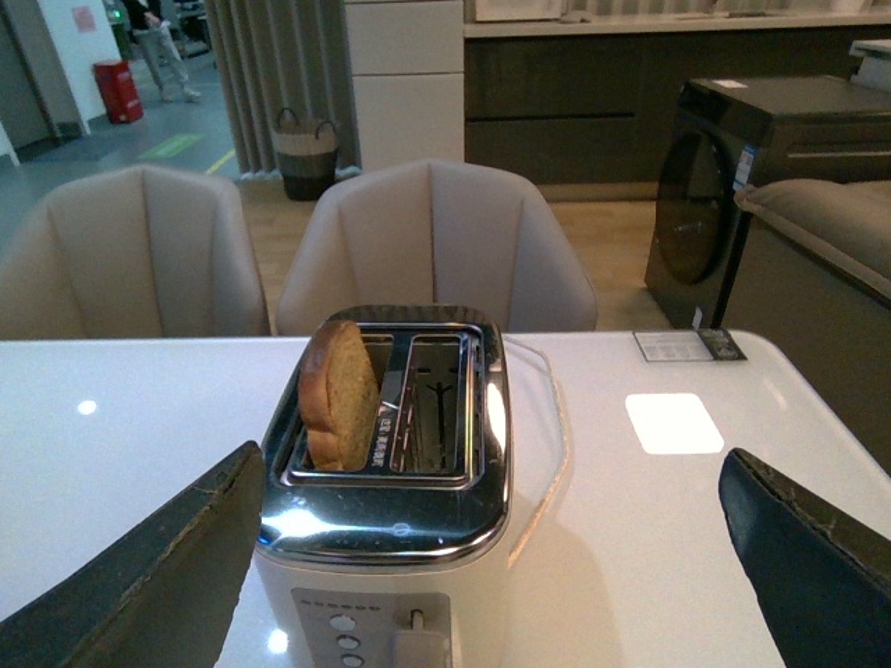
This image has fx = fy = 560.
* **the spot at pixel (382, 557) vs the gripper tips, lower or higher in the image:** Lower.
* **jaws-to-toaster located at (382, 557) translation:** 3.9 cm to the left, 15.7 cm down, 10.5 cm forward.
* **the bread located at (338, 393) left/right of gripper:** Left.
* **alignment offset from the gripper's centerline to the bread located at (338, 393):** 7.4 cm to the left, 12.9 cm down.
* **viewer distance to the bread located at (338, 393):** 34.2 cm.
